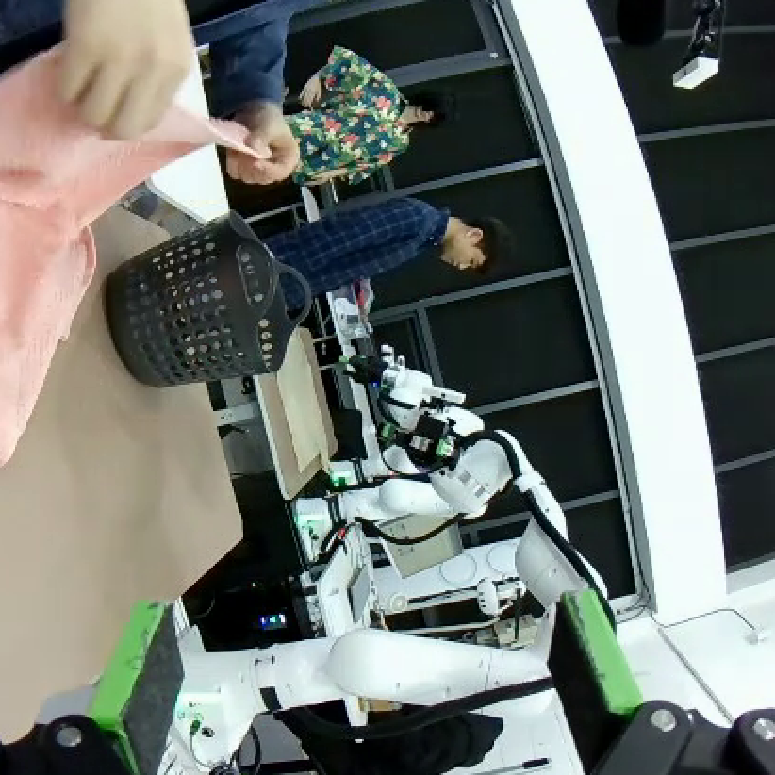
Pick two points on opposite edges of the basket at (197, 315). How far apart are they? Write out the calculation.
Real size ≈ 20.7 cm
Edges: (177, 236), (237, 375)
Size in pixels = √((237 − 177)² + (375 − 236)²) = 151 px
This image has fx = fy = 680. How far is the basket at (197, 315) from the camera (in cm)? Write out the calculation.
Distance = focal length × real size ÷ size in pixels = 680 × 20.7 ÷ 151 = 93.2 cm
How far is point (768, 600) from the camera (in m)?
4.260
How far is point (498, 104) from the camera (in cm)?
469.4
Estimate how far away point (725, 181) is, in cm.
430.8
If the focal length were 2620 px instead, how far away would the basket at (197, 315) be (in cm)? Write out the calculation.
Distance = focal length × real size ÷ size in pixels = 2620 × 20.7 ÷ 151 = 359.2 cm
